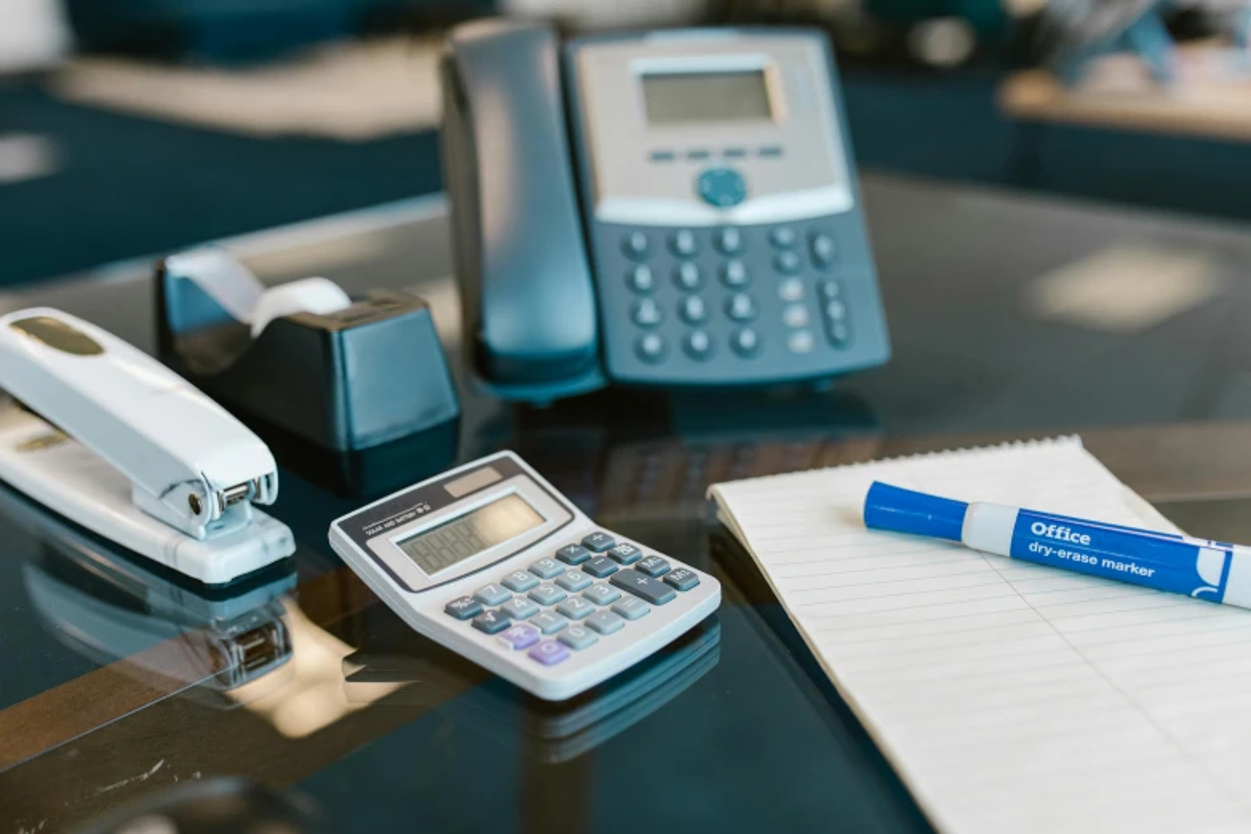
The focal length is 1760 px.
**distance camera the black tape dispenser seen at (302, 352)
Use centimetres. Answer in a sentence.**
The black tape dispenser seen at (302, 352) has a depth from the camera of 66.9 centimetres.

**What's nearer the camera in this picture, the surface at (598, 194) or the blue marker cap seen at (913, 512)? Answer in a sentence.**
From the camera's viewpoint, the closer of the surface at (598, 194) and the blue marker cap seen at (913, 512) is the blue marker cap seen at (913, 512).

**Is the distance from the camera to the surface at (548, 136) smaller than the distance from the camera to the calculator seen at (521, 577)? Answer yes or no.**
no

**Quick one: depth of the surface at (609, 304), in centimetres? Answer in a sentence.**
The surface at (609, 304) appears at a camera distance of 72.7 centimetres.

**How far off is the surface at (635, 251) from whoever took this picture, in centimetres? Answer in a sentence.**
The surface at (635, 251) lies at roughly 73.4 centimetres from the camera.

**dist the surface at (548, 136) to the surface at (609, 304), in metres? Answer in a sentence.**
The segment joining the surface at (548, 136) and the surface at (609, 304) has a length of 0.077 metres.

